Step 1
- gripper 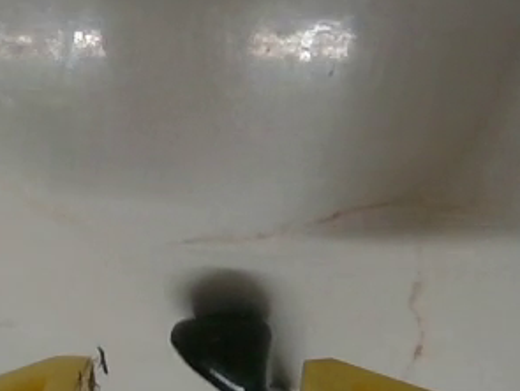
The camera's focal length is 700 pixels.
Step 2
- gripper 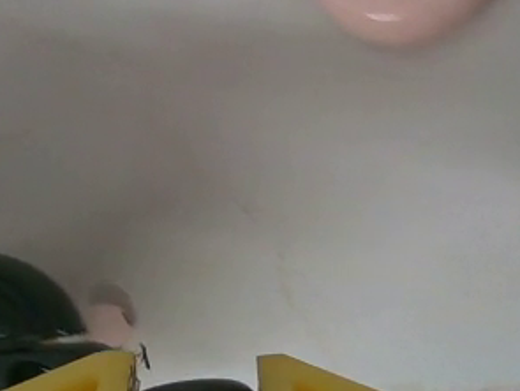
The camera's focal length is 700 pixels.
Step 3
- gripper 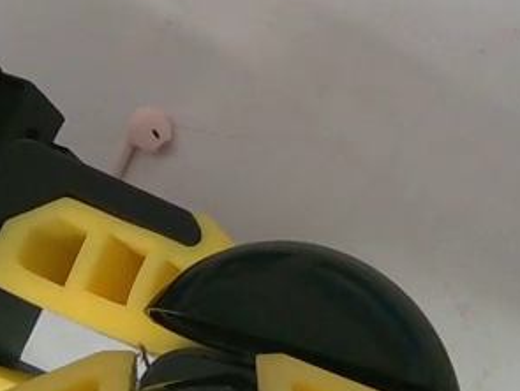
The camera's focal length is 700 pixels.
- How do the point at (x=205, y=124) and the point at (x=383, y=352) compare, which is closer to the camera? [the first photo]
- the point at (x=205, y=124)
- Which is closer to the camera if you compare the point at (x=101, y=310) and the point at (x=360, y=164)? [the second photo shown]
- the point at (x=360, y=164)
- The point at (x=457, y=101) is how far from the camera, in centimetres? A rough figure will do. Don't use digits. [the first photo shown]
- nine centimetres
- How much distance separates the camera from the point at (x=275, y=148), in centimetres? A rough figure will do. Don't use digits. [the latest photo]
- twenty-four centimetres
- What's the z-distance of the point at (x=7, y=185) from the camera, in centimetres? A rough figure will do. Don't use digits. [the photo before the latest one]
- twenty-five centimetres
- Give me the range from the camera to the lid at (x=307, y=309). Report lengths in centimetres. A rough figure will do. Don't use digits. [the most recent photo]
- ten centimetres
